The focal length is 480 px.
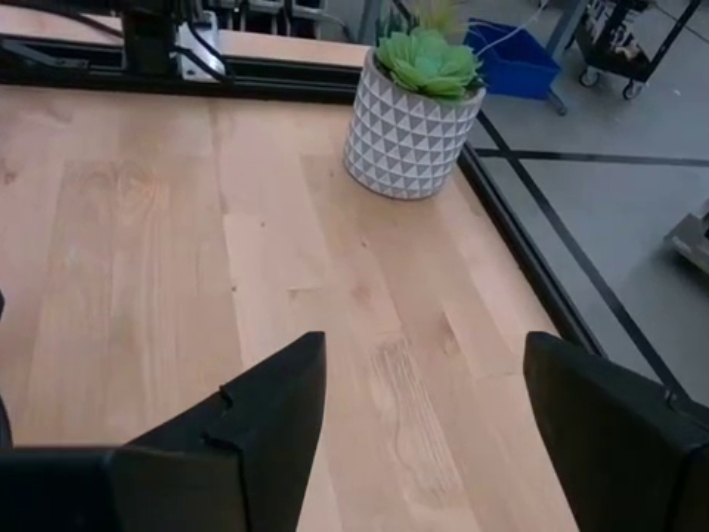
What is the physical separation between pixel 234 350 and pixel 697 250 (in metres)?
2.13

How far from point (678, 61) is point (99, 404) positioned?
503.2 cm

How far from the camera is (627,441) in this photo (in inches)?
2.63

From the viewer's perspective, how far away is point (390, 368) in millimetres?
389

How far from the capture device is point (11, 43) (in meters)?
0.51

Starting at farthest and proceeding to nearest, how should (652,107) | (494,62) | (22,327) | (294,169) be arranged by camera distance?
(652,107) > (494,62) > (294,169) > (22,327)

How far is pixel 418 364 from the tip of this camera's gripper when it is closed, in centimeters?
29.8

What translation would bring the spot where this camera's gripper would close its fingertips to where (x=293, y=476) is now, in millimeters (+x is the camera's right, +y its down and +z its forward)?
(-26, 16, -29)

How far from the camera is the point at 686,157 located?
9.033 feet

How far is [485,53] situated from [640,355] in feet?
6.45

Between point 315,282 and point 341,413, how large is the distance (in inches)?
4.94

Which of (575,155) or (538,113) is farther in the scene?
(538,113)

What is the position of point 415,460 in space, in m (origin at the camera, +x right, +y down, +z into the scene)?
(0.045, 0.141, 0.341)

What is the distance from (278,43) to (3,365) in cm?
56.9

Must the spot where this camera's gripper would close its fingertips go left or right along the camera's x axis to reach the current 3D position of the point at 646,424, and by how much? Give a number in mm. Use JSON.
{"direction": "right", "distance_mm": 24}

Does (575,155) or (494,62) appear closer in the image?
(575,155)

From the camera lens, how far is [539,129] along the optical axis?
2.59m

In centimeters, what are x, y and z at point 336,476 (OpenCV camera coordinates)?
(-1.2, 14.3, 32.4)

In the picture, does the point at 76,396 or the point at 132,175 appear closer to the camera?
the point at 76,396

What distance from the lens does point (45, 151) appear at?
47.3cm

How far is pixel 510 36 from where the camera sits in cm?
289.2

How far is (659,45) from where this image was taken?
3.18 m

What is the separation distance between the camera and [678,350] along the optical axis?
5.446 ft

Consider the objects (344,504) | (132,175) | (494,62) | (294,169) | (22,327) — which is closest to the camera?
(344,504)

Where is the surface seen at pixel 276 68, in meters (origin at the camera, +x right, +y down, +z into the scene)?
(-0.103, -0.263, 0.642)

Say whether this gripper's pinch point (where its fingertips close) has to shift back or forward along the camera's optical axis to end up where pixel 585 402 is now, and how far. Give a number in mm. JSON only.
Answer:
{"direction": "back", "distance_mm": 31}

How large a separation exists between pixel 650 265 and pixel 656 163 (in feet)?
3.21
